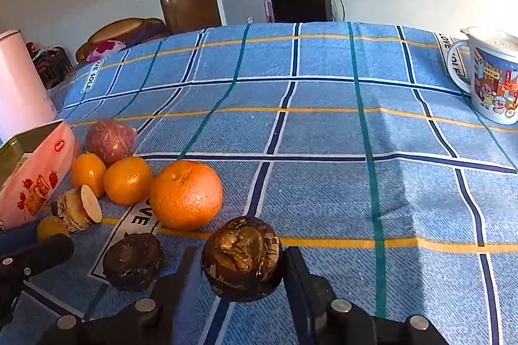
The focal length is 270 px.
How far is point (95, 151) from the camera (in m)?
0.211
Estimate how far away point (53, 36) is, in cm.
293.0
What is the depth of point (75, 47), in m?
3.197
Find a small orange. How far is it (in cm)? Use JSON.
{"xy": [128, 178], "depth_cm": 18.4}
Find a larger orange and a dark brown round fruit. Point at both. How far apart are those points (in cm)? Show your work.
Larger orange: pixel (187, 189), depth ~ 15.2 cm
Dark brown round fruit: pixel (243, 255), depth ~ 10.6 cm
Gap across the image ~ 4.0 cm
Depth gap = 15.2 - 10.6 = 4.6 cm
Distance = sqrt(gap across the image**2 + depth gap**2) = sqrt(4.0**2 + 4.6**2) = 6.1 cm
